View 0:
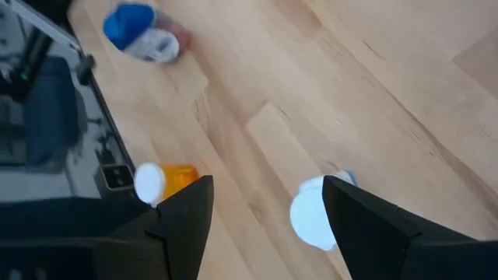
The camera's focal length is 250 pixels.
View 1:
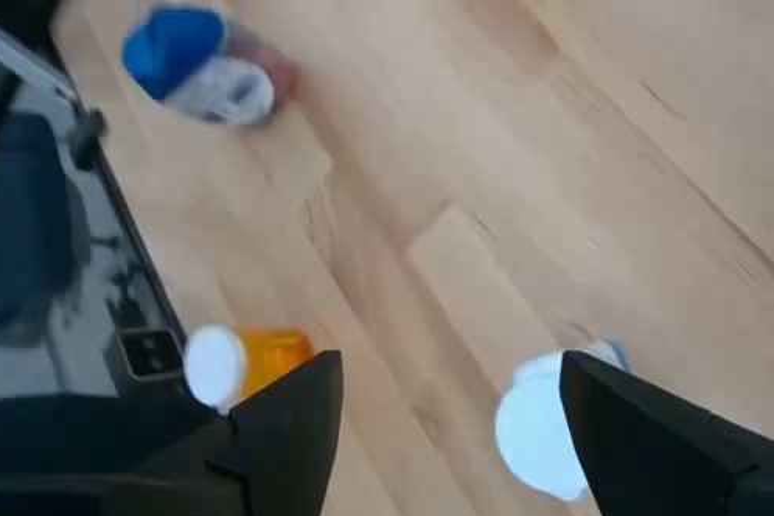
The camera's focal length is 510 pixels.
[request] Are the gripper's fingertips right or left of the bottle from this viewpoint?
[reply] right
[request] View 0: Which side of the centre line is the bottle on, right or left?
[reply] left
